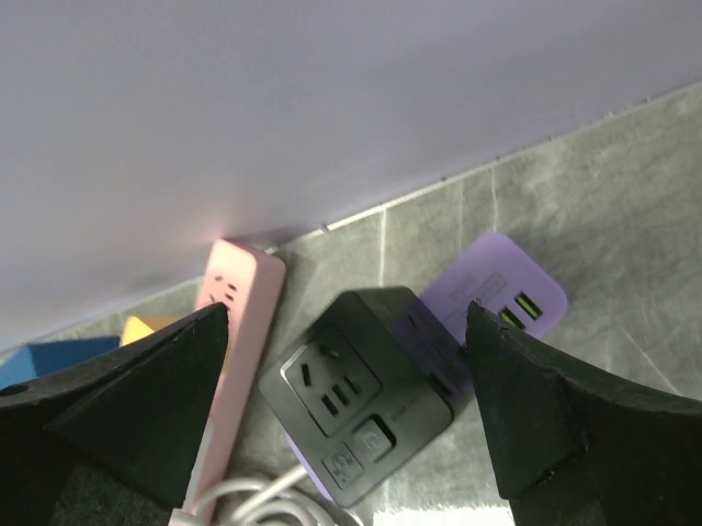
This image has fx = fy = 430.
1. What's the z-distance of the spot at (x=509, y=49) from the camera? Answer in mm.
137
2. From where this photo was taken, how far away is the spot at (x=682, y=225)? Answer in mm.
185
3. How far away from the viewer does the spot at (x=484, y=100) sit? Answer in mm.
166
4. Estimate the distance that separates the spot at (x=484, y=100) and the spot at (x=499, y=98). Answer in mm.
6
